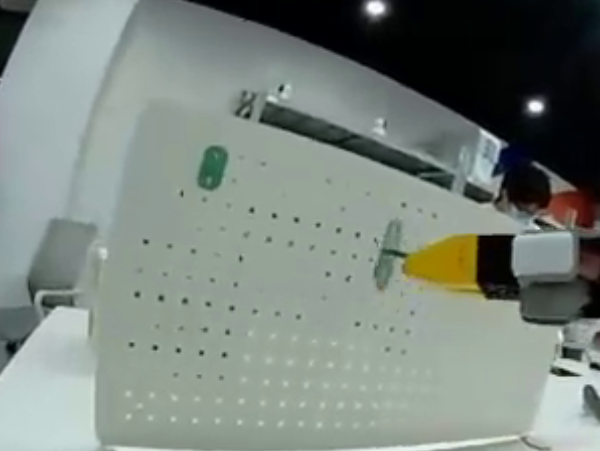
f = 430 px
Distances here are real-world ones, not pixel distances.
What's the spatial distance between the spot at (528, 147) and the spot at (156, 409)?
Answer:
4.70m
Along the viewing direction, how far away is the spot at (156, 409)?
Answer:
0.42m
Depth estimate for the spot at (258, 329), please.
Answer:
0.46m
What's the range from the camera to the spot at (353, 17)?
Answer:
3.14m
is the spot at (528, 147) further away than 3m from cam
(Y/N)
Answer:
Y
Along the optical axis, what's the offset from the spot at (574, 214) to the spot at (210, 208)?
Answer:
-3.16m
